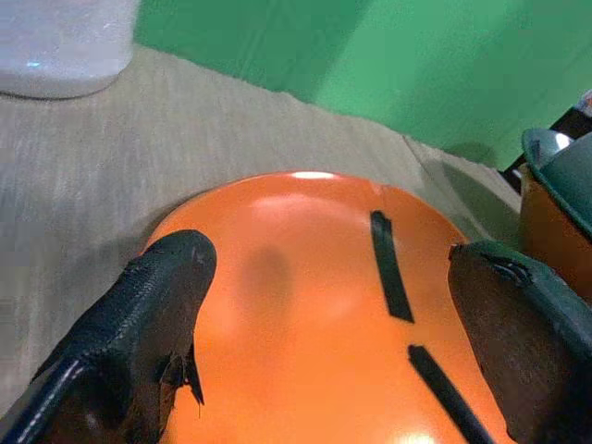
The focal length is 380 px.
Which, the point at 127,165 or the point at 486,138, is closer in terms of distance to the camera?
the point at 127,165

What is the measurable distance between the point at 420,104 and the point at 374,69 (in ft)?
0.27

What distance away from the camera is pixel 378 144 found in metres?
0.36

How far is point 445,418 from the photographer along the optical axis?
0.16m

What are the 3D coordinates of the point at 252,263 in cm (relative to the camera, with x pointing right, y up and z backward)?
(-2.1, -1.9, -16.6)

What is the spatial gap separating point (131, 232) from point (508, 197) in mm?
436

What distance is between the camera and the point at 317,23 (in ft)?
0.95

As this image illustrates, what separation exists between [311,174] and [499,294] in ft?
0.53

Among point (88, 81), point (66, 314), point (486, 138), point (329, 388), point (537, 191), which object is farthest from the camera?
point (486, 138)

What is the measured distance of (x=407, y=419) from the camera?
15.3cm

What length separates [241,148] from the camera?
23.7 centimetres

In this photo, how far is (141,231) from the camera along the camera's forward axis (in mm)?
156

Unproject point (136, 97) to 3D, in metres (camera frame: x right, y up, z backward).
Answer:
(-0.094, 0.071, -0.216)

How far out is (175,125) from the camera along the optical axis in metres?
0.22

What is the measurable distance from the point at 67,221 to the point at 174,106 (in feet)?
0.36

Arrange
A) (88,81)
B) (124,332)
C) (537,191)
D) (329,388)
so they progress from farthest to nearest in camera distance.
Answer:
1. (537,191)
2. (88,81)
3. (329,388)
4. (124,332)

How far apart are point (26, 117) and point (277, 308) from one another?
0.460ft

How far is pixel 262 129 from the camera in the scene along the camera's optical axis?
266 millimetres

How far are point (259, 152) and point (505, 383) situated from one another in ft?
0.65

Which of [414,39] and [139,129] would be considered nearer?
[139,129]

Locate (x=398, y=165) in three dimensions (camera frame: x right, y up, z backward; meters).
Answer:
(0.090, 0.051, -0.346)

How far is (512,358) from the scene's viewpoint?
0.07 metres

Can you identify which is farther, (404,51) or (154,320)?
(404,51)
